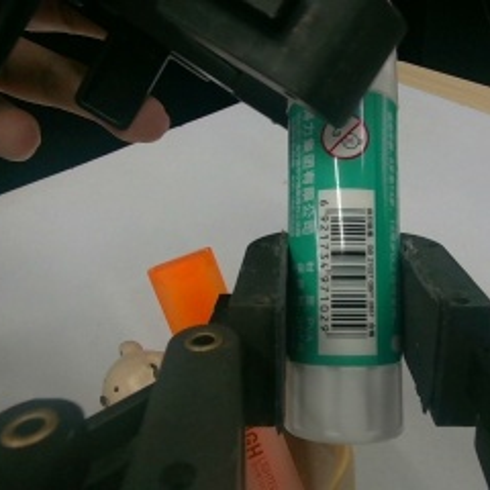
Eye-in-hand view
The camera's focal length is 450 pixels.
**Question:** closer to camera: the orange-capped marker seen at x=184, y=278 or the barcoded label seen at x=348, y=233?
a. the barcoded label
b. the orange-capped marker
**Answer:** a

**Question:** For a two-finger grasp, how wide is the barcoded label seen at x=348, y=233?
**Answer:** 0.011 m.

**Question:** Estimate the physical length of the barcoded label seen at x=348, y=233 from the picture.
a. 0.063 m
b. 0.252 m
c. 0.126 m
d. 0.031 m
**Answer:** d

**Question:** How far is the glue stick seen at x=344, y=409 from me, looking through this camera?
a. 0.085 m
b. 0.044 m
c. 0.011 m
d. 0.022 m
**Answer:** a

